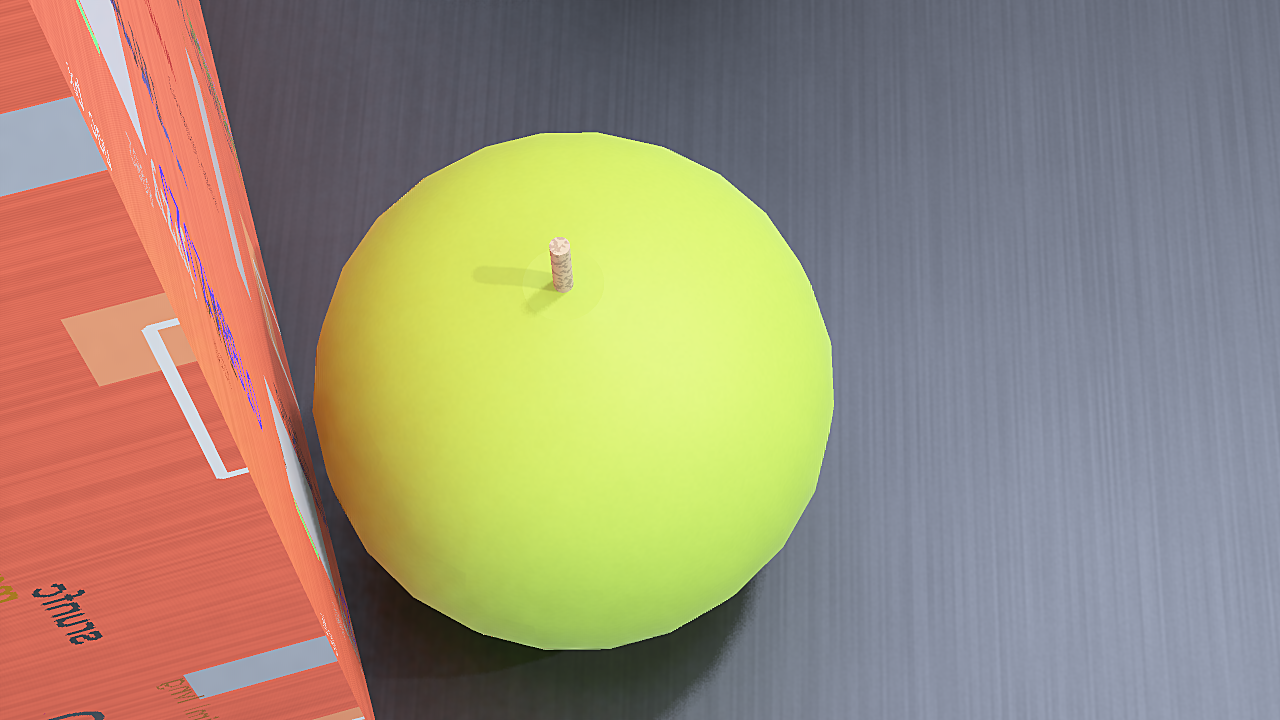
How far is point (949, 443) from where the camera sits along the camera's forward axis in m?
0.340

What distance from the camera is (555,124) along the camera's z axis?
0.364 metres

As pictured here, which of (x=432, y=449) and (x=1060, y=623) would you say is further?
(x=1060, y=623)

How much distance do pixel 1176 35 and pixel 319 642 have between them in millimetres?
185

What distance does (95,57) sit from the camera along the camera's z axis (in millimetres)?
177

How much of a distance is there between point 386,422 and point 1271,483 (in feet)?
0.453

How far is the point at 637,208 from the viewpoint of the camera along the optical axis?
0.285m

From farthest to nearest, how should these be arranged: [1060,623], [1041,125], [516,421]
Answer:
1. [1041,125]
2. [1060,623]
3. [516,421]

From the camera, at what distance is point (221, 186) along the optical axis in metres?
0.297

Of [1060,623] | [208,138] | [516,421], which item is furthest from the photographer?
[1060,623]

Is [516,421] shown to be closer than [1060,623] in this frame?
Yes

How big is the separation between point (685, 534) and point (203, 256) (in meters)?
0.078

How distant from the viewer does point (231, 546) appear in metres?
0.233

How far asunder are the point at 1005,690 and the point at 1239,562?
41 millimetres

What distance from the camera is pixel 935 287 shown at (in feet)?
1.151

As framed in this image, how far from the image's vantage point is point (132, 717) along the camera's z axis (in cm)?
27.2

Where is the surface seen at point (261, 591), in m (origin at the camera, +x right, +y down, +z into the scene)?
(-0.042, 0.025, 0.247)

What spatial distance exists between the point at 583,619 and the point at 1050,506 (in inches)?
3.29

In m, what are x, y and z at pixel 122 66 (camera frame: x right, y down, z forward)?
(-0.046, -0.026, 0.198)

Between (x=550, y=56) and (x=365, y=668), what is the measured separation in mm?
107

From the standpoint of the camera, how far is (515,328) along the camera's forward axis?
0.277 m

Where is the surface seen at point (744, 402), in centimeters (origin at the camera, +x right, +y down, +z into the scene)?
(1.3, 0.5, 28.2)
